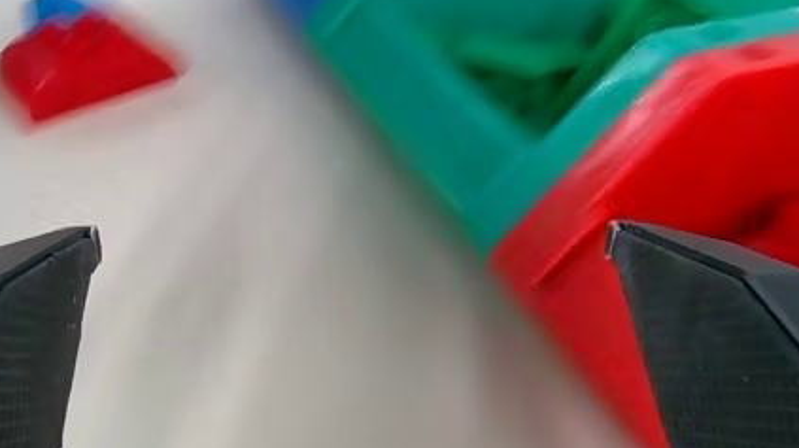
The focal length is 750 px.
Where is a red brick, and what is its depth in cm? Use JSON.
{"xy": [82, 63], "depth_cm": 26.6}
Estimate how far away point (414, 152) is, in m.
0.23
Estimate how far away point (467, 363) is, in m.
0.20
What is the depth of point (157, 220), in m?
0.24
